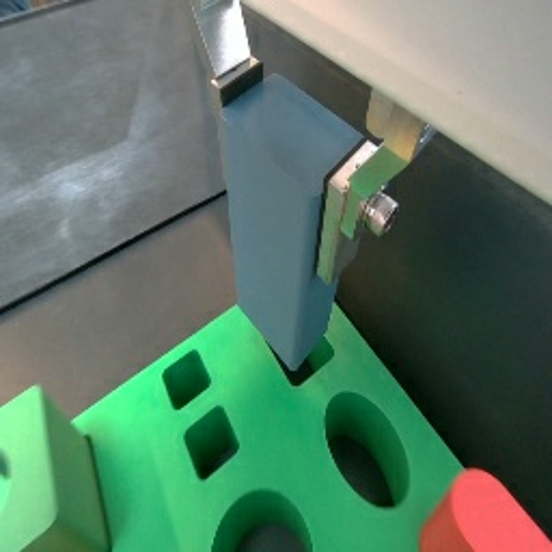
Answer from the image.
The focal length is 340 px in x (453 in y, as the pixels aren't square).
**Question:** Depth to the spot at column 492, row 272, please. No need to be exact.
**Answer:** 173 millimeters

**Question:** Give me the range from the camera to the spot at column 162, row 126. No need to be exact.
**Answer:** 389 millimeters

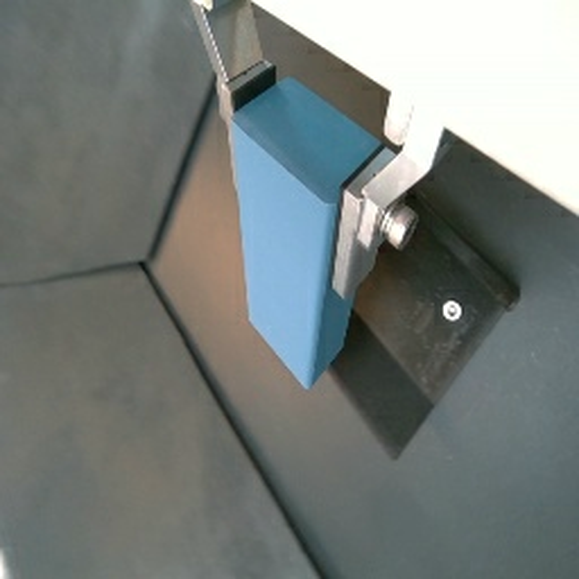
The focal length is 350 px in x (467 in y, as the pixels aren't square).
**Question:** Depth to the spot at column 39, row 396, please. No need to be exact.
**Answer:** 359 millimeters

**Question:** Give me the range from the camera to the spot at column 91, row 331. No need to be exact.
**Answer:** 387 millimeters

